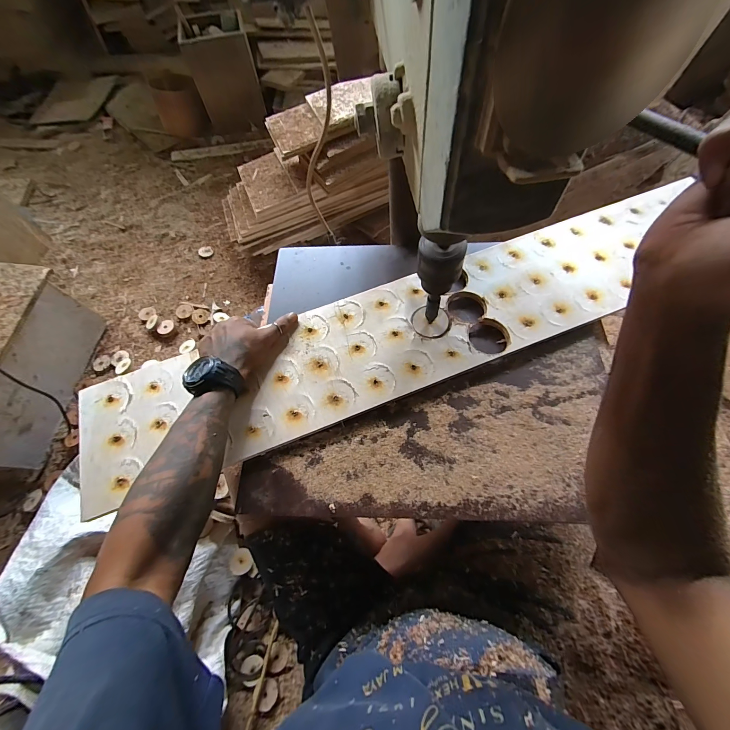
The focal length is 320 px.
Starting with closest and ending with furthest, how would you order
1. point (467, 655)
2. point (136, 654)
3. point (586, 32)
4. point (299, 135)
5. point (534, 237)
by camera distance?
1. point (586, 32)
2. point (136, 654)
3. point (467, 655)
4. point (534, 237)
5. point (299, 135)

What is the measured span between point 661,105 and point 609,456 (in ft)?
5.887

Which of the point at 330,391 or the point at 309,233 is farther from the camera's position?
the point at 309,233

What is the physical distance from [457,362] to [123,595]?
407 mm

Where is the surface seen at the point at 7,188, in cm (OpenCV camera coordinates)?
(-153.8, -76.1, 135.7)

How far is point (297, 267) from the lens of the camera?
543mm

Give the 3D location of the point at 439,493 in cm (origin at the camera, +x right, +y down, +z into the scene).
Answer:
(9.1, 15.7, 38.5)

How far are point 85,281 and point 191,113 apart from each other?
0.897m

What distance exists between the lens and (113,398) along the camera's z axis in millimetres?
445

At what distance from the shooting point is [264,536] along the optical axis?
45.1cm

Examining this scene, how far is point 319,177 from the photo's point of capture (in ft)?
2.849

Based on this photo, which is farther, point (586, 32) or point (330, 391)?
point (330, 391)

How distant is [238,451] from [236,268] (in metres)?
0.925

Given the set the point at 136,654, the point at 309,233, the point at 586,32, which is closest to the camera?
the point at 586,32

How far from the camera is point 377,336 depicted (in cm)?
46.2

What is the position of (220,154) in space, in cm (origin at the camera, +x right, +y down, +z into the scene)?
(-64.6, -94.2, 140.8)

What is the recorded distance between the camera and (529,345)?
448 millimetres

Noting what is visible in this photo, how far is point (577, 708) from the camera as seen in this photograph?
65.7 centimetres

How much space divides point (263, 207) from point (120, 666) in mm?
1024

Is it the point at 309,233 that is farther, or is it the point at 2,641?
the point at 309,233

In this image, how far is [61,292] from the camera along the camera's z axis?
891mm

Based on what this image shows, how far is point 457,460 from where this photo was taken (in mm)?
399

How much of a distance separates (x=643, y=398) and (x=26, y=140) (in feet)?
8.099
